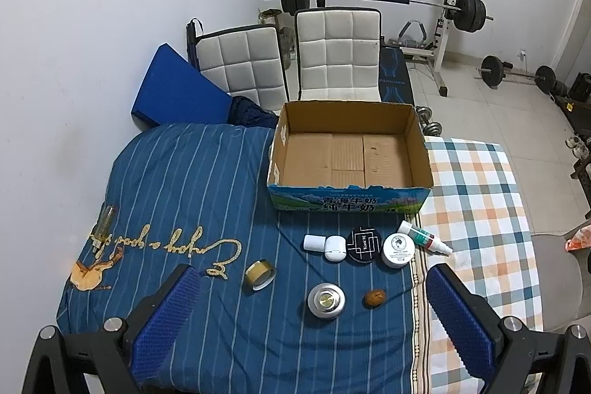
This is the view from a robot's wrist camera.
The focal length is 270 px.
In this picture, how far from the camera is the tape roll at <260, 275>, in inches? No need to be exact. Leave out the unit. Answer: 19
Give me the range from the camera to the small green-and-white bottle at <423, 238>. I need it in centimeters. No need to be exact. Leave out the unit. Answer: 51
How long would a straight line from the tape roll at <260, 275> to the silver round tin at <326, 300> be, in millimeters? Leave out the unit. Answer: 131
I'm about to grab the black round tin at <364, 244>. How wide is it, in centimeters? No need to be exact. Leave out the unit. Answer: 7
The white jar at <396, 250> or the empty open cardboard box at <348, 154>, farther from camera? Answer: empty open cardboard box
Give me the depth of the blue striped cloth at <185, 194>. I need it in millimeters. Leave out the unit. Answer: 595
